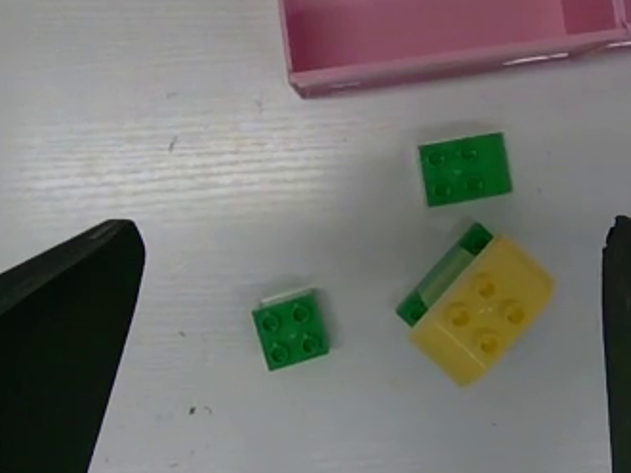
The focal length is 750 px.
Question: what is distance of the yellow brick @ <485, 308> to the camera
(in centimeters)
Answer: 30.8 cm

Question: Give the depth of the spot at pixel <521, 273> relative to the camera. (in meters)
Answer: 0.312 m

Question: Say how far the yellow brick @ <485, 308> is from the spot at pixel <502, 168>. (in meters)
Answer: 0.097 m

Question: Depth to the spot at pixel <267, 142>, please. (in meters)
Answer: 0.394 m

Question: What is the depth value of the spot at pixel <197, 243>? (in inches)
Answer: 15.7 in

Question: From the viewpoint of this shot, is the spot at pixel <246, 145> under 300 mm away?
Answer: nope

